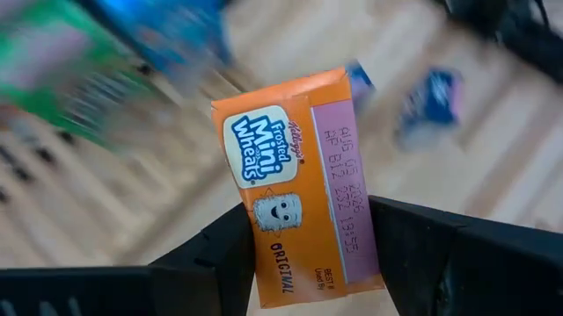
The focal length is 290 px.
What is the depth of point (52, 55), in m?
0.176
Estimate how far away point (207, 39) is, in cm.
26.6
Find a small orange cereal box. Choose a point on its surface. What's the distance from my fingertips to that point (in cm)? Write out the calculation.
Where the fingertips would meet: pixel (310, 210), depth ~ 11.0 cm
Small orange cereal box: pixel (286, 124), depth ~ 8.6 cm
Ahead = object depth - fingertip depth = 8.6 - 11.0 = -2.4 cm
Right of the fingertips ~ -0.9 cm
Down from the fingertips ~ -3.0 cm
Straight-line distance = sqrt(ahead**2 + right**2 + down**2) = sqrt((-2.4)**2 + (-0.9)**2 + (-3.0)**2) = 3.9 cm
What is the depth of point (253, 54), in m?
0.509
